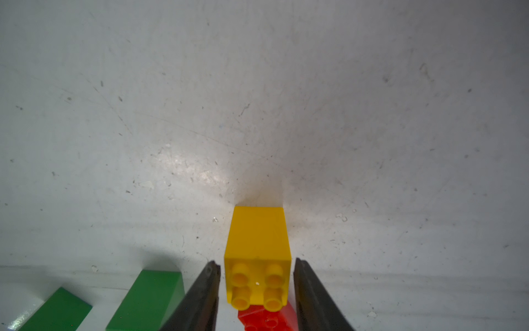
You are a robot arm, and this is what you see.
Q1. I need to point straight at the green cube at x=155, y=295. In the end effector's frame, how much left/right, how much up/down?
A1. 0.07 m left; 0.05 m down.

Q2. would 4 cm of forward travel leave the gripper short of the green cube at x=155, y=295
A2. No

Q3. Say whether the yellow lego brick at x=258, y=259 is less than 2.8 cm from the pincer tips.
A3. Yes

